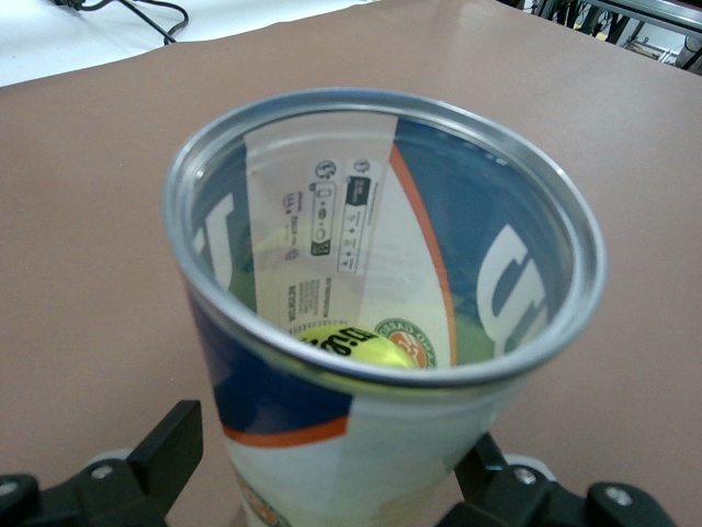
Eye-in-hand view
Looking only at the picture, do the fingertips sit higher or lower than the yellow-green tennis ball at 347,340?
lower
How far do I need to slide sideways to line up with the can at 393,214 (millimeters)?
right: 22 millimeters
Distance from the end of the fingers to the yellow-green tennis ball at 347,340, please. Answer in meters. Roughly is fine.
0.04 meters
